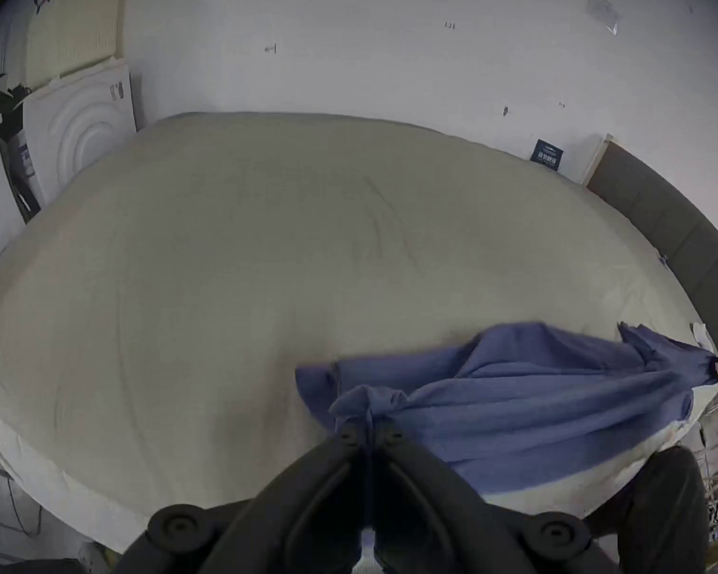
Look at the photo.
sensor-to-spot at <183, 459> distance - 14.3 centimetres
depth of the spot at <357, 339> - 23.4 centimetres
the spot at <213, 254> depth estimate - 28.3 centimetres
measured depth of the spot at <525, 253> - 38.1 centimetres
